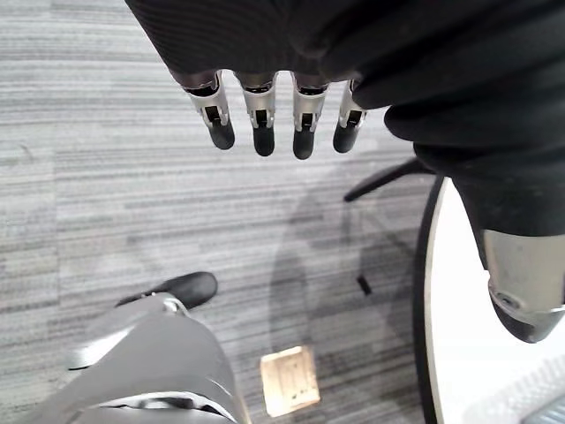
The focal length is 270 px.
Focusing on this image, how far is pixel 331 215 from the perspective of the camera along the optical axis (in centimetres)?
63.0

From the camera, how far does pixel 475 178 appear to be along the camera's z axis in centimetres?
6.9

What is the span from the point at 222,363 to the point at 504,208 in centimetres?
17.3

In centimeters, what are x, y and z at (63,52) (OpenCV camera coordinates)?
(-47.2, -34.8, 55.2)

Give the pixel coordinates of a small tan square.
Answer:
[290, 380]

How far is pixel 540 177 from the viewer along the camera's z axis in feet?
0.20

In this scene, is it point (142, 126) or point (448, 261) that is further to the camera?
point (142, 126)

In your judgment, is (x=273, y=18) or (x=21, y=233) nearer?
(x=273, y=18)

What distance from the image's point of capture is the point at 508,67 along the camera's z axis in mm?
48

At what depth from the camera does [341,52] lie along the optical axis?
0.207ft

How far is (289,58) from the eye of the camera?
7.9cm

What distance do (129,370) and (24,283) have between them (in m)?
0.51

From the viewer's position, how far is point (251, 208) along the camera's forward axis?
0.59 metres

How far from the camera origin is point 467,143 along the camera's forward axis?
0.06 meters

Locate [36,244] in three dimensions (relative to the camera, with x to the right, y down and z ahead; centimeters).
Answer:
(-46.0, 4.4, 48.4)

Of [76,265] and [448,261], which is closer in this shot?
[448,261]

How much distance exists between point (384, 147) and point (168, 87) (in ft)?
1.76

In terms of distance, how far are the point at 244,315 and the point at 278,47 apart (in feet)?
1.76
